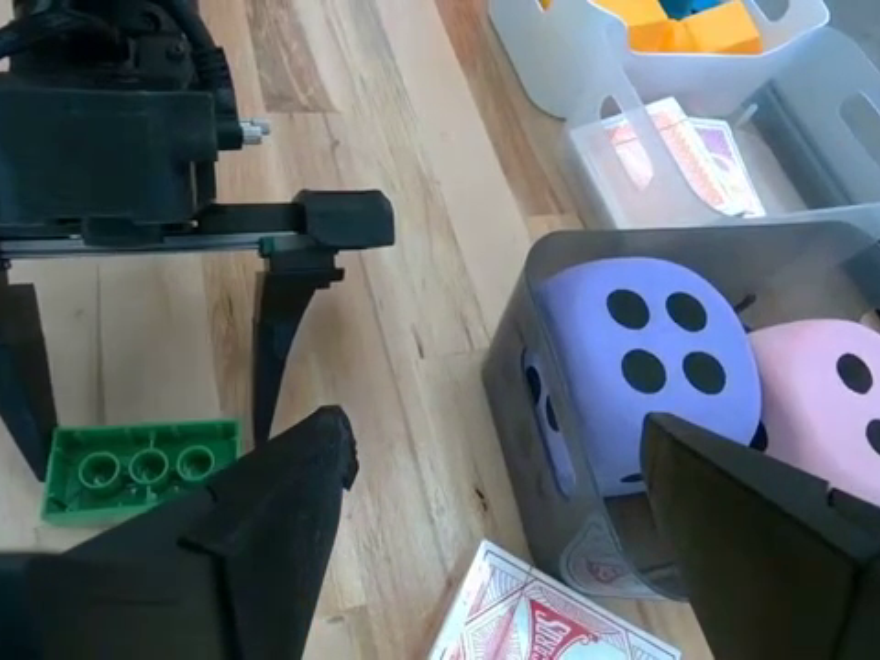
With the gripper as reference, the green block sits to the left.
Looking down the gripper's axis, the fingertips are behind the purple die seen at (653, 354) by 10 centimetres.
Relative to the gripper, the purple die seen at (653, 354) is on the right.
To line the gripper up with the pink die seen at (853, 415), it needs to move 15 centimetres right.
